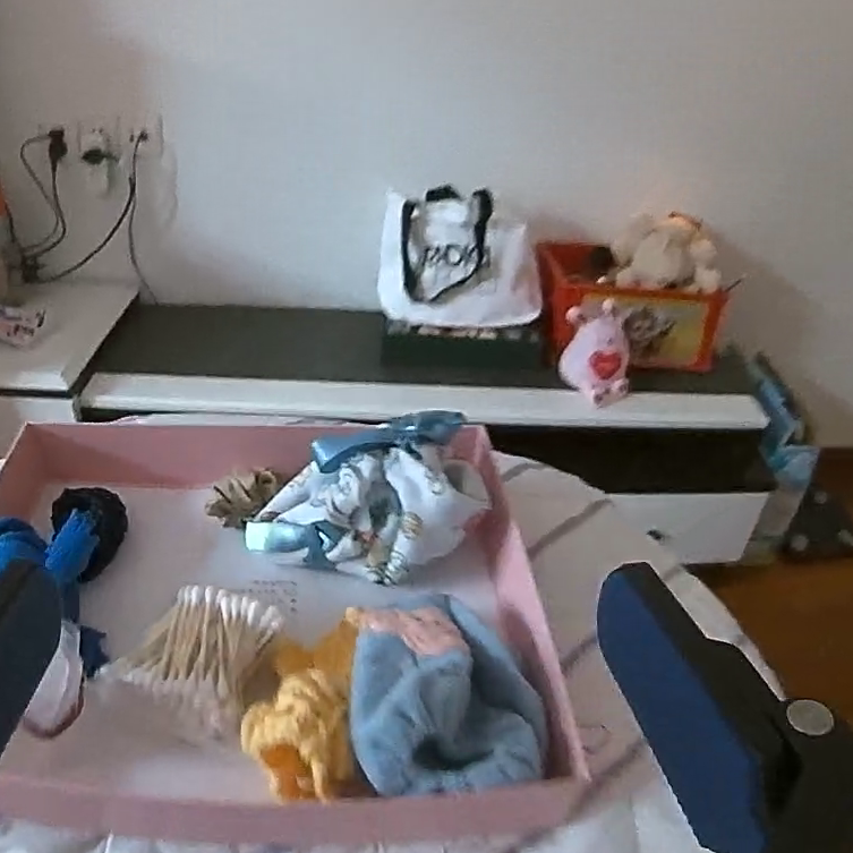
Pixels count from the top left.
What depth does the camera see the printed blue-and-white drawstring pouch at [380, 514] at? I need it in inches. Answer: About 13.9 inches from the camera.
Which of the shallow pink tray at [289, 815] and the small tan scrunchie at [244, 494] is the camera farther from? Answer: The small tan scrunchie is further away.
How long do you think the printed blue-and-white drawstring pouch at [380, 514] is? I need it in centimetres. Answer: close to 12.7 centimetres
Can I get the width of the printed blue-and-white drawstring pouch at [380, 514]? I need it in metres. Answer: My estimate is 0.082 metres.
